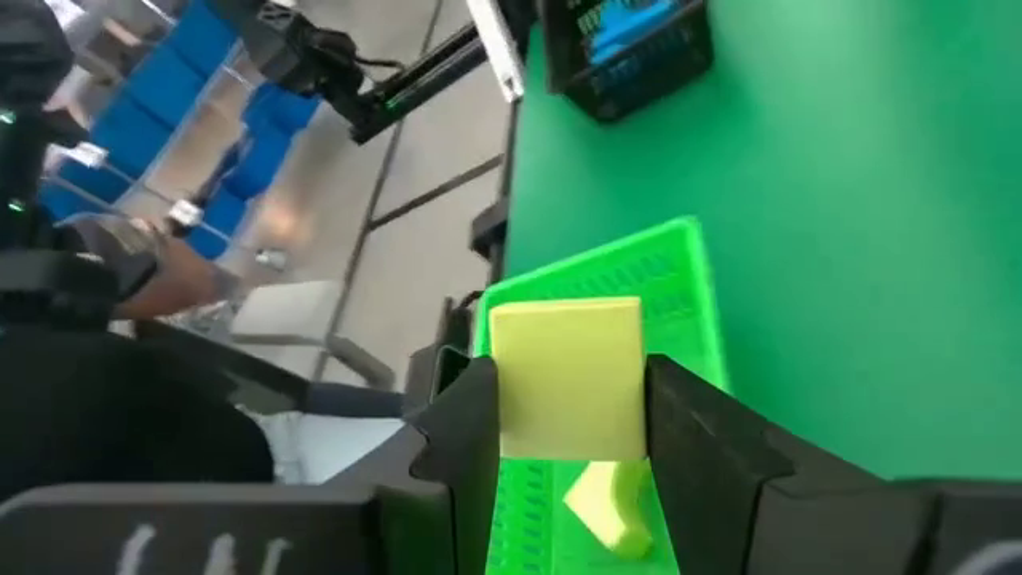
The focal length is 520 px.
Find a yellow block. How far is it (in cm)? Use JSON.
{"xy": [566, 344], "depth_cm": 10.1}
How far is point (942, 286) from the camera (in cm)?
20.2
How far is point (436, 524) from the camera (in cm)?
5.5
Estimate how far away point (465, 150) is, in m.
2.246
